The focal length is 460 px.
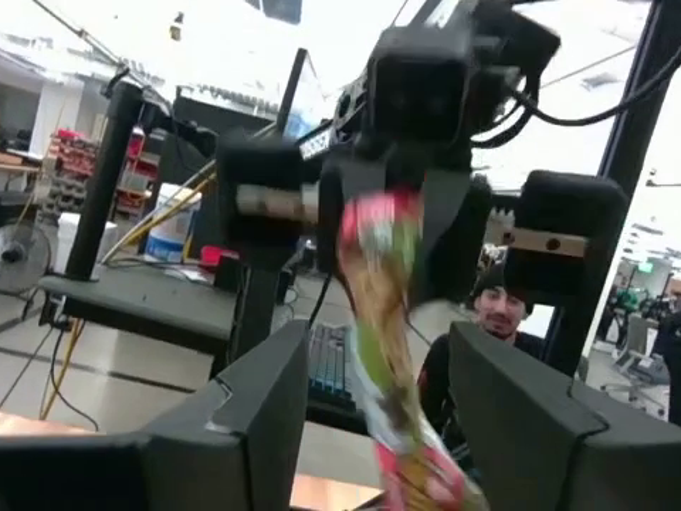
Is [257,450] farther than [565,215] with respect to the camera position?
No

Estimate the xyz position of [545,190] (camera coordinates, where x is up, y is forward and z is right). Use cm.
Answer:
(3.0, 21.2, 9.5)

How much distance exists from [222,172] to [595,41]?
4082mm

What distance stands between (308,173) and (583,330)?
39.8cm

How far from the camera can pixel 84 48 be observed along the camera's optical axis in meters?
4.26

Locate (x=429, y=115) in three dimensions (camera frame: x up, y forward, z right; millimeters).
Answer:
(68, 224, 43)

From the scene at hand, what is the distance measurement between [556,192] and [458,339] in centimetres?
14.3

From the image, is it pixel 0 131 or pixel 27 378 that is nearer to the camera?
pixel 27 378

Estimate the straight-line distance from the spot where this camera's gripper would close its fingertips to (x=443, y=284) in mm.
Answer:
116

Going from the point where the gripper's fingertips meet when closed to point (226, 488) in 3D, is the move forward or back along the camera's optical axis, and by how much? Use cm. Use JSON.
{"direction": "back", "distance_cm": 5.8}

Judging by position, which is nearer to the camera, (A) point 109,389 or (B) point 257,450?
(B) point 257,450

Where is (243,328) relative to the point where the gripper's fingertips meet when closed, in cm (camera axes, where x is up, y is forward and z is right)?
(-6.6, 43.2, -12.4)

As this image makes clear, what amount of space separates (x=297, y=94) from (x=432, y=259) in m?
0.60

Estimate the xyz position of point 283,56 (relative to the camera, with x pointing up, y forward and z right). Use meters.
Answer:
(1.827, 4.206, -0.527)

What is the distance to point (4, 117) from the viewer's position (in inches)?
160.12

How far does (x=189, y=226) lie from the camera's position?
1.16 metres

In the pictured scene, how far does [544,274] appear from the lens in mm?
224

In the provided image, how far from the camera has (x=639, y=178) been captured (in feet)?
1.54

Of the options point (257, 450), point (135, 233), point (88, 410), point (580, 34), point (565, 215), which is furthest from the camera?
point (580, 34)

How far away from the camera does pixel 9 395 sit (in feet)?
6.78

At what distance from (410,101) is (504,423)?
0.18 metres

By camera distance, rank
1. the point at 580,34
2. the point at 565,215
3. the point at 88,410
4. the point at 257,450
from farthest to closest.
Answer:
the point at 580,34 → the point at 88,410 → the point at 565,215 → the point at 257,450

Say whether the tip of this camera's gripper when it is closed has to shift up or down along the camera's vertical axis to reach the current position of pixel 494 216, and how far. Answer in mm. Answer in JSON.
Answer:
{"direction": "up", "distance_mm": 39}

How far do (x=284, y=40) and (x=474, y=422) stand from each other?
4558 mm

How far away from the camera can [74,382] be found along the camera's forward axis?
7.782 feet

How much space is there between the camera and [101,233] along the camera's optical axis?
31.87 inches

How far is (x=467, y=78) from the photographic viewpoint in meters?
0.21
